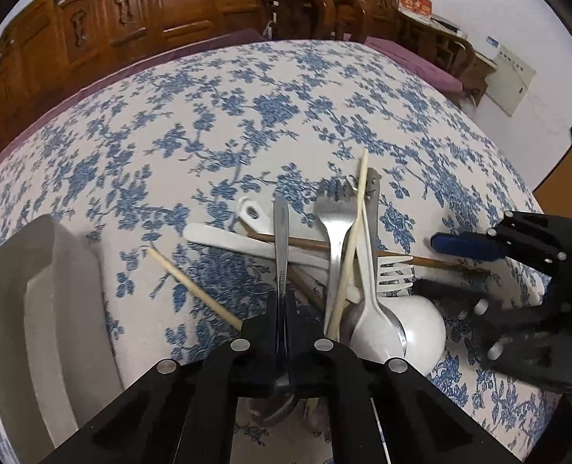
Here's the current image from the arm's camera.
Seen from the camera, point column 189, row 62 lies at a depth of 0.324m.
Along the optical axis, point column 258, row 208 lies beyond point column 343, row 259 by 0.023m.
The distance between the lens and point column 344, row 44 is 0.420m.
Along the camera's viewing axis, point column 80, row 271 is 0.118m out.
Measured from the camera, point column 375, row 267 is 0.144m away.
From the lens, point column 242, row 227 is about 0.162m away.
